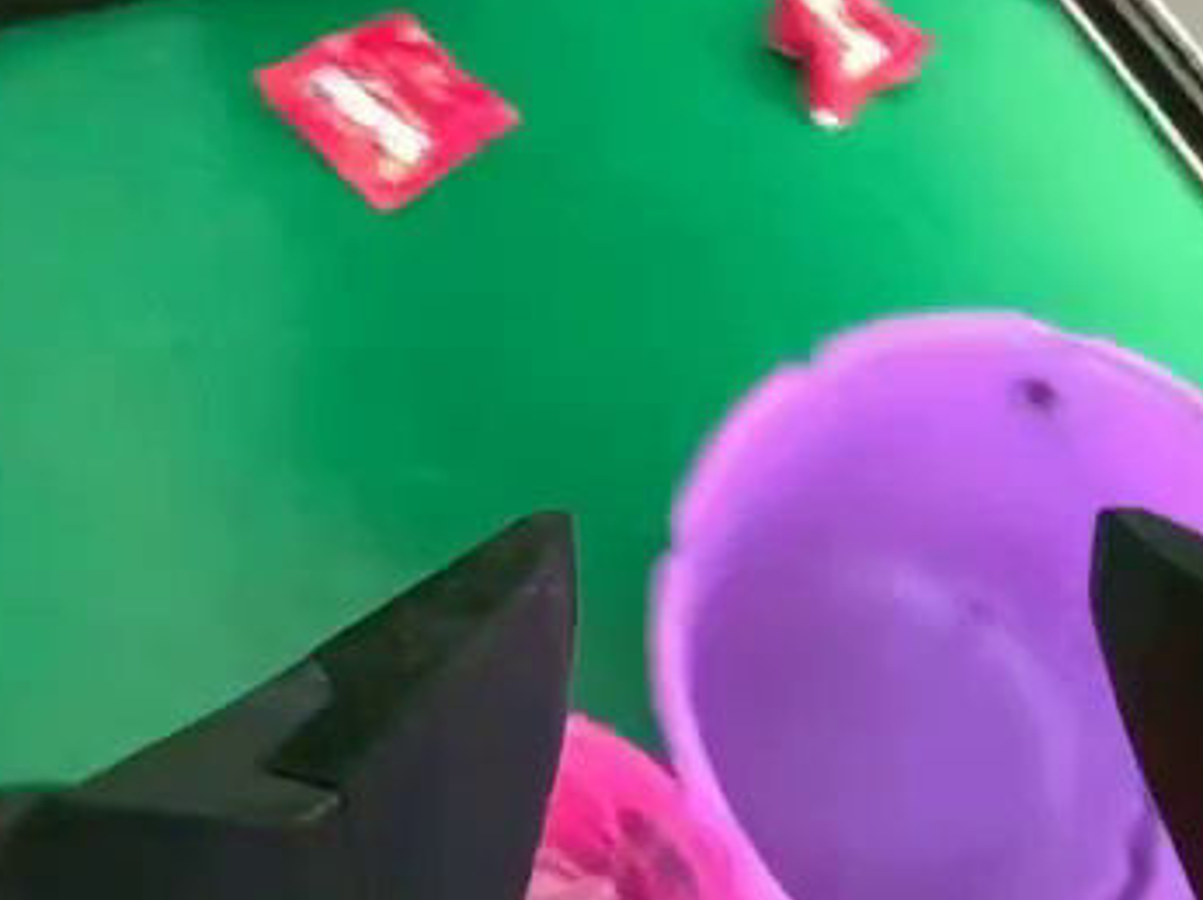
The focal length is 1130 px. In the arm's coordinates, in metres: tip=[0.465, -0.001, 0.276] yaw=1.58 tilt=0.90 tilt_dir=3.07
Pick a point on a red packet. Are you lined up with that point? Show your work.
Red packet: pixel (373, 95)
Going straight down, the gripper lands at: (725, 809)
Gap right in the image ≈ -0.141 m
Gap up in the image ≈ 0.301 m
Image right, in the arm's axes = (cos(yaw), sin(yaw)) = (cos(1.58), sin(1.58)) = (-0.009, 1.000)
Image up, in the arm's axes = (-sin(yaw), cos(yaw)) = (-1.000, -0.009)
Move = gap right * image right + gap up * image up = -0.141 * (-0.009, 1.000) + 0.301 * (-1.000, -0.009) = (-0.300, -0.144) m
Target = tip + move = (0.465, -0.001) + (-0.300, -0.144) = (0.165, -0.145) m
Length of the move = sqrt((-0.300)^2 + (-0.144)^2) = 0.333 m
Lined up (within 0.02 m)? 0.333 >= 0.02, so no
